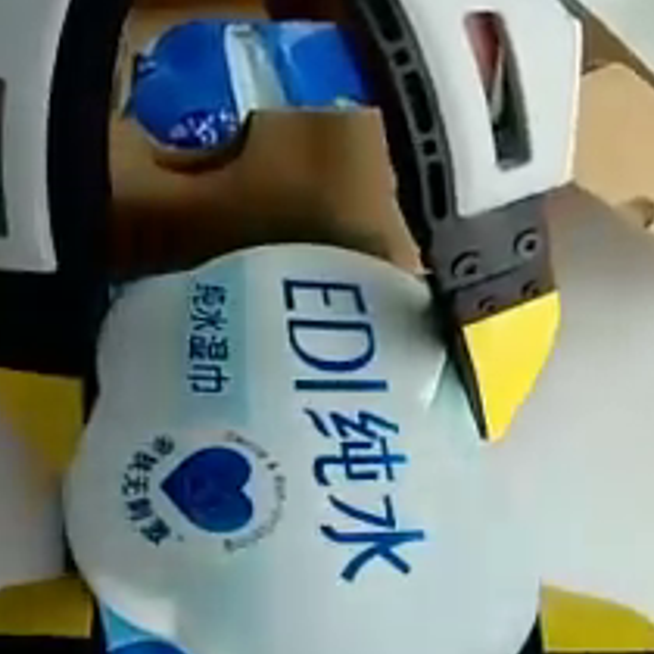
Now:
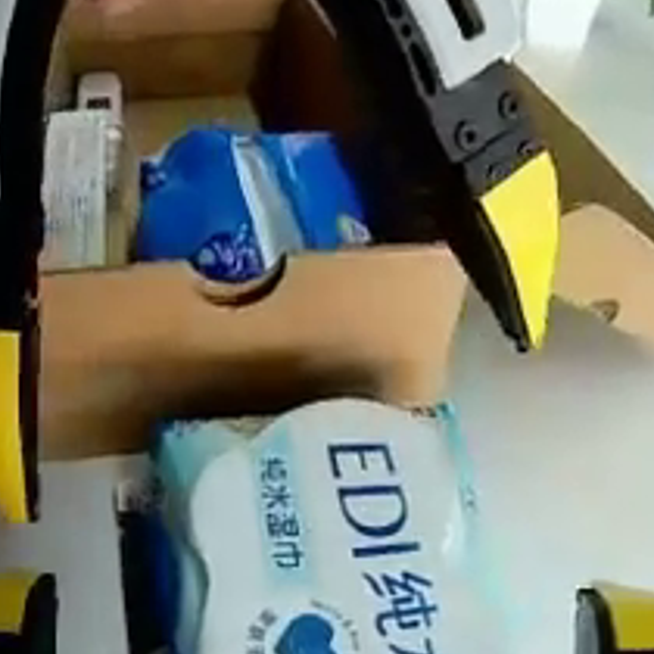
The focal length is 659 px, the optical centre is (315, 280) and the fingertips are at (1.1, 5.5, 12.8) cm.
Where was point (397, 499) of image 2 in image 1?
[363, 336]
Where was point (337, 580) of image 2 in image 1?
[269, 413]
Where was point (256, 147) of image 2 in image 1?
[255, 36]
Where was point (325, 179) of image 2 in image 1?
[325, 66]
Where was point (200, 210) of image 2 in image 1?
[184, 92]
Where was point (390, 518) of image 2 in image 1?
[352, 354]
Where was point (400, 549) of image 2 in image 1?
[359, 387]
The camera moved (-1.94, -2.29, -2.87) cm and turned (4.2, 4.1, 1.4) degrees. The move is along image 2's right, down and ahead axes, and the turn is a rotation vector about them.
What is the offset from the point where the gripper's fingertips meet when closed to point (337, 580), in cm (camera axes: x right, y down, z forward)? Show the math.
Match in image 1: (269, 413)
Lens distortion: significant, but it mostly cancels in the depth
With the camera's turn undone = (269, 413) rotated by (-4.2, -4.1, -1.4) degrees = (224, 467)
Disparity in x = 224 - 337 = -113 px
Pixels from centre = 224 - 315 = -91 px
Depth = (focal length * move right - pixels from centre * move ahead) / disparity = (659 * (-1.94) - (-91) * (-2.87)) / (-113) = (-1278.46 - 261.17) / (-113) = -1539.63 / (-113) = 13.6 cm
Right of the camera ≈ 0.5 cm
Down from the camera ≈ 6.7 cm
From the fingertips = (right, down, depth) - fingertips = (0.5, 6.7, 13.6) - (1.1, 5.5, 12.8) = (-0.6, 1.2, 0.8) cm
Would the fingertips close on that exact spot? maybe
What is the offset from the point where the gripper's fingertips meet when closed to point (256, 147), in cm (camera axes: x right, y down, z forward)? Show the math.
Match in image 1: (255, 36)
Lens distortion: too large to triangulate
Depth ≈ 29.4 cm
Right of the camera = (x - centre x) * depth / focal length = (256 - 315) * 29.4 / 659 = -2.6 cm
Down from the camera = (y - centre y) * depth / focal length = (147 - 280) * 29.4 / 659 = -5.9 cm
From the fingertips = (right, down, depth) - fingertips = (-2.6, -5.9, 29.4) - (1.1, 5.5, 12.8) = (-3.7, -11.4, 16.6) cm
Would the fingertips close on that exact spot? no
